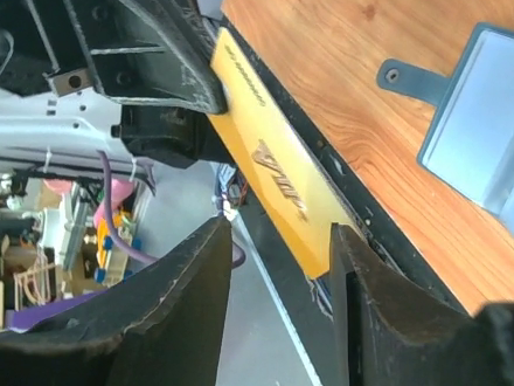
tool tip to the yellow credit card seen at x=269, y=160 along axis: 3 cm.
